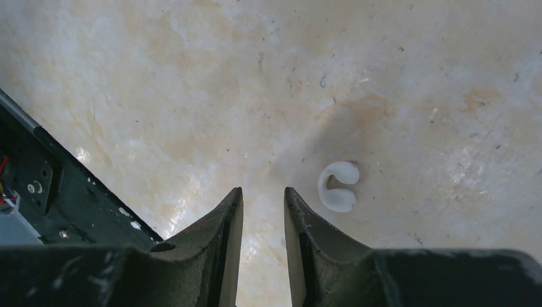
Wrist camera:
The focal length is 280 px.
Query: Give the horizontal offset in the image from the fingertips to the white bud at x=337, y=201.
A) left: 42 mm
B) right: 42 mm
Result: B) right: 42 mm
